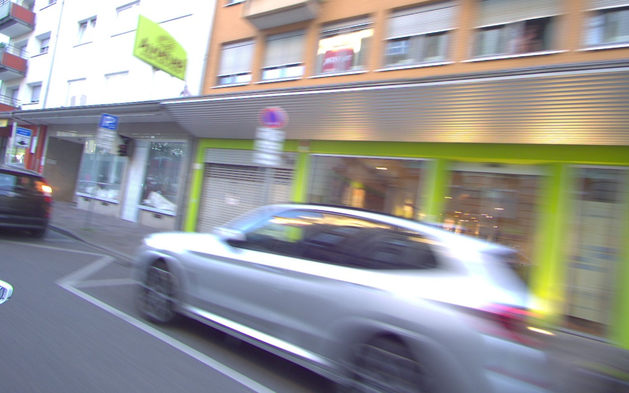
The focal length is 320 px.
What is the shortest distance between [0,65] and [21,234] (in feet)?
55.5

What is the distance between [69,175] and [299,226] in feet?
63.4

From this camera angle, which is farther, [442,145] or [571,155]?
[442,145]

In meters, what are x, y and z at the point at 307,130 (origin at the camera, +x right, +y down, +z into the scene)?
(-0.22, -1.82, 8.16)

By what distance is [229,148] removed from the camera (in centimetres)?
1039

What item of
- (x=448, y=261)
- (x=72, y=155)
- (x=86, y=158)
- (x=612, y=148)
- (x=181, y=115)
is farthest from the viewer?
(x=72, y=155)

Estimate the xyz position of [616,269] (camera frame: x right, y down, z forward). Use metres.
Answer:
(5.44, 1.11, 5.85)

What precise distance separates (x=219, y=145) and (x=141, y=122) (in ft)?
14.8

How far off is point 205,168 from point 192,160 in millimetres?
589

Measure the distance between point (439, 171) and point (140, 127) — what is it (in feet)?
38.3

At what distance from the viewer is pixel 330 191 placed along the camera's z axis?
938 centimetres

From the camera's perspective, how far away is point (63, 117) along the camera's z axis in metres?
14.3

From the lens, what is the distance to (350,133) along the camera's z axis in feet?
25.1

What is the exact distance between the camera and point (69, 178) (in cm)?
1826

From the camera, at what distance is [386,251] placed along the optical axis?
8.42 ft

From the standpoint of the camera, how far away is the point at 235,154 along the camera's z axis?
1022 cm

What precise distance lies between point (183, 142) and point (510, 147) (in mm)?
10090

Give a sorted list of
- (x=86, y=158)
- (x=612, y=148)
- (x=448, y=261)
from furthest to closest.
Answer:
(x=86, y=158) → (x=612, y=148) → (x=448, y=261)

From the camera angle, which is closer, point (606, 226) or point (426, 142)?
point (606, 226)

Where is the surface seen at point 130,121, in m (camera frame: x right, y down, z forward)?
(-7.46, -3.26, 13.00)

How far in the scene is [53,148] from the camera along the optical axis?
17.5 m

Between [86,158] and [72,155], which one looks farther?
[72,155]

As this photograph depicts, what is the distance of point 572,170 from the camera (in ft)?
19.3
